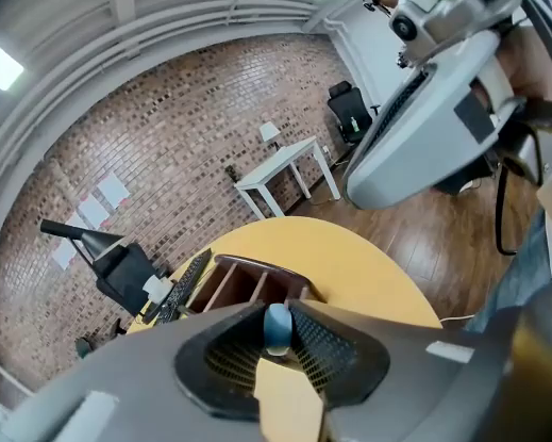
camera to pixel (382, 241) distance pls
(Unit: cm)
Around 112.1 centimeters
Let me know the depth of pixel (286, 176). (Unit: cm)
Around 209.9 centimeters
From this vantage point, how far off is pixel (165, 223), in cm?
Around 143.4 centimeters
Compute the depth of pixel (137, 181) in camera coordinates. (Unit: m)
Around 1.242 meters
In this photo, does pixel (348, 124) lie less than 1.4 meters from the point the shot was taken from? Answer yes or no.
No
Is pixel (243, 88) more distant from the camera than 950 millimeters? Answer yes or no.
Yes
